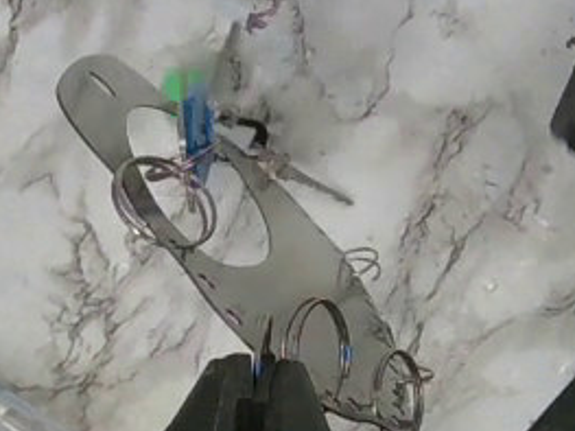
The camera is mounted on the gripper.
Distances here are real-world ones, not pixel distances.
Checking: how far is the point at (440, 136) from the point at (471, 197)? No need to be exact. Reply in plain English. Just about 30 mm.
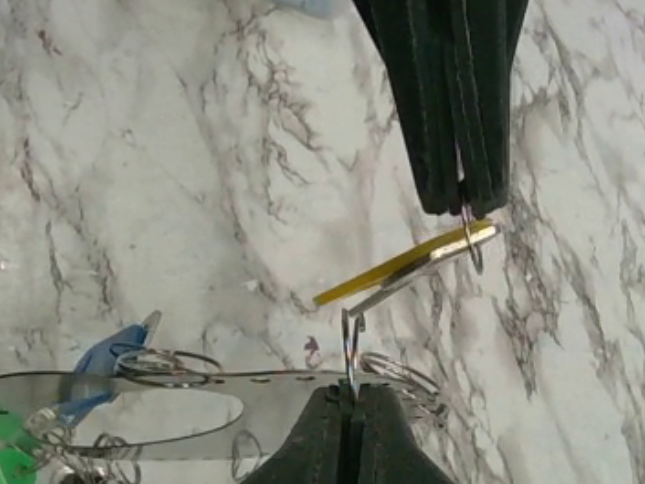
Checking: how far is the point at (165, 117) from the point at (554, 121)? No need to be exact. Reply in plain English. Just about 340 mm.
